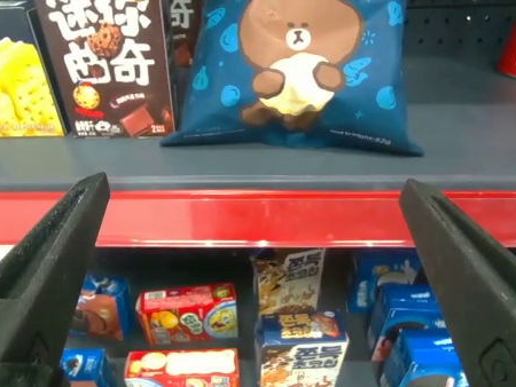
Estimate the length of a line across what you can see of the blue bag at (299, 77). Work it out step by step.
Physical size ~ 15.6 cm
Opposite edges: (190, 77), (401, 77)
Size in the image = 401 - 190 = 211 px
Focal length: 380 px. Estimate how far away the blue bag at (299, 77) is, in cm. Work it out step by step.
Depth = focal length * physical size / size in the image = 380 * 15.6 / 211 = 28.1 cm
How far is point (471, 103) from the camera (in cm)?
37.6
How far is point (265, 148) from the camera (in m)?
0.315
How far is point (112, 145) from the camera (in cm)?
32.7
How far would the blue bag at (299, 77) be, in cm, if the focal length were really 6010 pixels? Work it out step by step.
Depth = focal length * physical size / size in the image = 6010 * 15.6 / 211 = 444.3 cm
